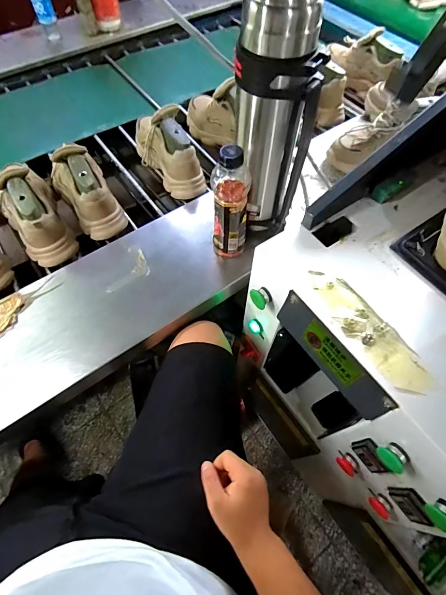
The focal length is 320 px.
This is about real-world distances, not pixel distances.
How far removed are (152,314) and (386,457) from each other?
1.436 feet

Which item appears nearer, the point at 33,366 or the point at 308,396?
the point at 33,366

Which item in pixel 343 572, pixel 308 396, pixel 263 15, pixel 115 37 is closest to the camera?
pixel 263 15

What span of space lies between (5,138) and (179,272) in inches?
30.99

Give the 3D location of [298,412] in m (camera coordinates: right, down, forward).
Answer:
(0.180, 0.275, 0.776)

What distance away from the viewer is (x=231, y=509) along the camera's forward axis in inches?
15.69

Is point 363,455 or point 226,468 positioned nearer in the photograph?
point 226,468

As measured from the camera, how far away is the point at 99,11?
1079mm

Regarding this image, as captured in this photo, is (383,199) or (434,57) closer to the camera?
(434,57)

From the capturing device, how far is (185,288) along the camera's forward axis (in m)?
0.647

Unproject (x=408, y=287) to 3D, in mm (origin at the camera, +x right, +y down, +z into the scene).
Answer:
(277, -15, 485)

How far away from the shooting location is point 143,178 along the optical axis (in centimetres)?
130.3

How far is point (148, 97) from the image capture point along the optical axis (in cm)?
109.6

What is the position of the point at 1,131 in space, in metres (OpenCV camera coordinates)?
(-0.673, -0.504, 0.985)

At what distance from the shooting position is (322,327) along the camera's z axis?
1.519 ft

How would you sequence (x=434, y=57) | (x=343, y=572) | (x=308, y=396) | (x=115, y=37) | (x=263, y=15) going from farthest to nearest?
(x=115, y=37) → (x=343, y=572) → (x=308, y=396) → (x=263, y=15) → (x=434, y=57)

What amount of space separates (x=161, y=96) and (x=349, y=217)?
88.4cm

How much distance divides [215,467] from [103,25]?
4.573ft

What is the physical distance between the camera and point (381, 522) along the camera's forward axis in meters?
0.702

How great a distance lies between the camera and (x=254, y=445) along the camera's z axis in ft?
3.771

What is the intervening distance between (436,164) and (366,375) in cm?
44.5

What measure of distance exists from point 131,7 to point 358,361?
138.0cm

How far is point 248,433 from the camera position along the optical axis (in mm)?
1169
